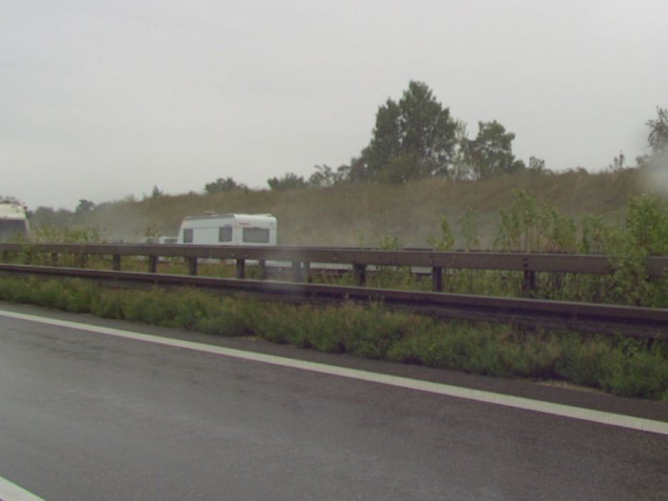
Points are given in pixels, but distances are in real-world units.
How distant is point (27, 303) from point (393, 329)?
10.1 m

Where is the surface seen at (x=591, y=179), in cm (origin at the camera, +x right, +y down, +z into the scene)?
(1476, -397, 4304)

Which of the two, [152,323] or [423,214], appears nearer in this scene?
[152,323]

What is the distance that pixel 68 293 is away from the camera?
49.6 ft

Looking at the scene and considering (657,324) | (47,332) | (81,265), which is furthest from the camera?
(81,265)

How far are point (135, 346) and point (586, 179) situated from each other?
1378 inches

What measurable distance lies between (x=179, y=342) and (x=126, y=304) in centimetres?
177

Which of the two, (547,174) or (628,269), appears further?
(547,174)

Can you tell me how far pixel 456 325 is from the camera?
8747 millimetres

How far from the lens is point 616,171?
43.2 meters

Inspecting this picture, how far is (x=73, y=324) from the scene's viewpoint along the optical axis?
42.9ft

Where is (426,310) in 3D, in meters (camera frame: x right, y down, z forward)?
(1.08, 0.67, 8.96)

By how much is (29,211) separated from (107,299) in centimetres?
3332

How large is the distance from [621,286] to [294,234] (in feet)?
85.5

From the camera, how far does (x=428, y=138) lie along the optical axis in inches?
2737

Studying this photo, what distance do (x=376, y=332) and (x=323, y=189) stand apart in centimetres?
5224

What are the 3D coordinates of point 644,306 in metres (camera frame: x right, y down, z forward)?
(3.01, 0.53, 7.29)

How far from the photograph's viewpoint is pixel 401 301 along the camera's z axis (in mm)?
9239

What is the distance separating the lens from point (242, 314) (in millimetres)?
11042

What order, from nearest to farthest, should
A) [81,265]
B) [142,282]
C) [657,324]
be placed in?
[657,324], [142,282], [81,265]

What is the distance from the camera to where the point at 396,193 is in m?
52.6

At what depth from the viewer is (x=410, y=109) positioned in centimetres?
6996

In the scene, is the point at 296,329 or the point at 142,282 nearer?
the point at 296,329
